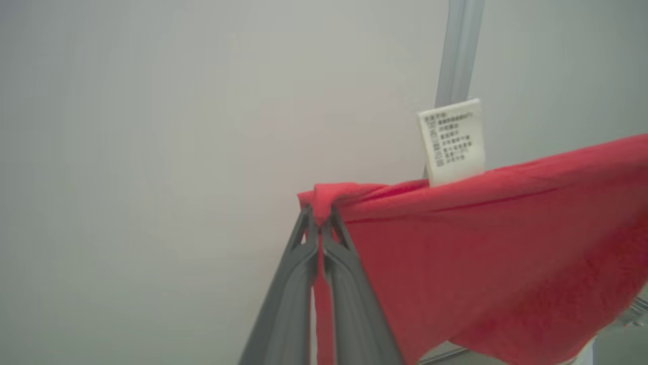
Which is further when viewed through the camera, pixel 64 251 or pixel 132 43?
pixel 64 251

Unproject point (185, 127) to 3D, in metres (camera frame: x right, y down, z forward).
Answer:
(-0.160, -0.057, 0.290)

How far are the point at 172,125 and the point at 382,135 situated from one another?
0.280 m

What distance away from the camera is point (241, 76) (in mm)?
290

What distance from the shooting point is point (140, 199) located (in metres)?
0.301

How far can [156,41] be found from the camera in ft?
0.827

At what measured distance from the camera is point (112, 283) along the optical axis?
32.3cm

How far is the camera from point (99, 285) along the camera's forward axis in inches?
12.51

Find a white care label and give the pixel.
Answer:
(452, 142)

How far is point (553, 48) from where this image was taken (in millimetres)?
439

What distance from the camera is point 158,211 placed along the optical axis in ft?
1.025

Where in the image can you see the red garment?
[481,243]

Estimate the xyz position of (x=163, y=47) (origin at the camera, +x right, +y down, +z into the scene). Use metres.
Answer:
(-0.166, -0.134, 0.255)

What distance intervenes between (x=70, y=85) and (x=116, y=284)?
25.1cm

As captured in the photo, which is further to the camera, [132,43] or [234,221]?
[234,221]

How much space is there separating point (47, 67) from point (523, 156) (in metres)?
0.736

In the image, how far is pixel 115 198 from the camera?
0.291 m

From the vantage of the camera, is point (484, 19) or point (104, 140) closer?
point (104, 140)

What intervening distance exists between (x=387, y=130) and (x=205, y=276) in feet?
1.125
